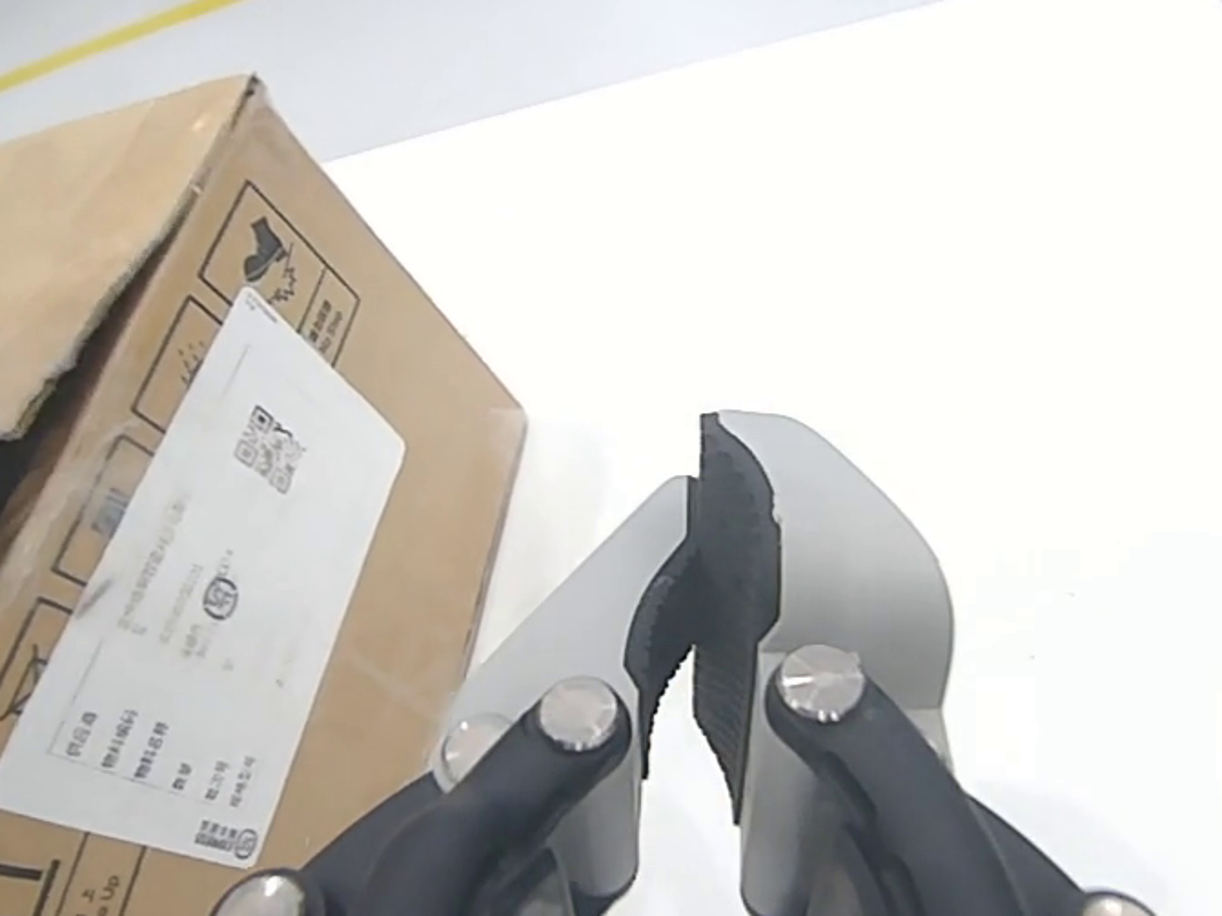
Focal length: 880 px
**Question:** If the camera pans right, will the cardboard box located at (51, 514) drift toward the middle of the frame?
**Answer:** No.

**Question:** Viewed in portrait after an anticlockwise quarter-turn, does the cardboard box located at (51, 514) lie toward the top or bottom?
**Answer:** Bottom.

